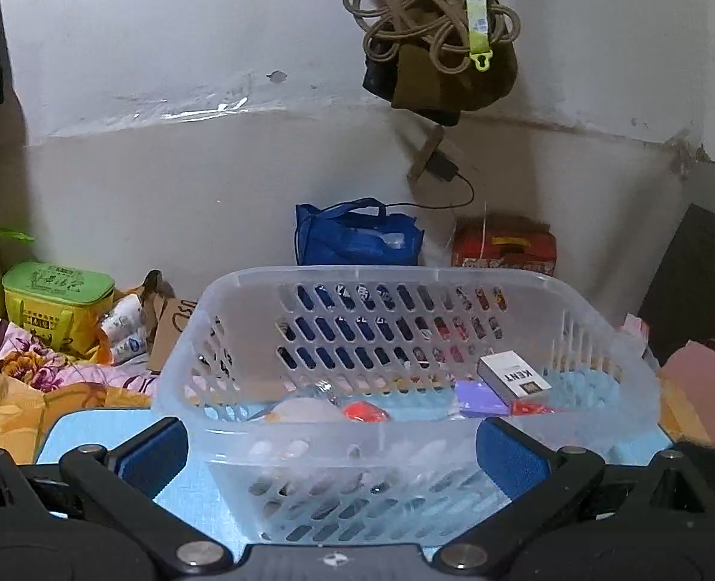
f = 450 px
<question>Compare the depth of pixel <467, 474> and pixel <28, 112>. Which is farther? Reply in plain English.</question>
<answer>Of the two, pixel <467, 474> and pixel <28, 112>, the farther is pixel <28, 112>.</answer>
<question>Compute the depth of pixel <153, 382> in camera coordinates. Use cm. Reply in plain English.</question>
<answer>The distance between the lens and pixel <153, 382> is 80.1 cm.</answer>
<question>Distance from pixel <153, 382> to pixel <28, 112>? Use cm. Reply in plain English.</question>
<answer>The actual distance between pixel <28, 112> and pixel <153, 382> is close to 70.6 cm.</answer>
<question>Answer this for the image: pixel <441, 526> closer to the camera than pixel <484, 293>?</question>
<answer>yep</answer>
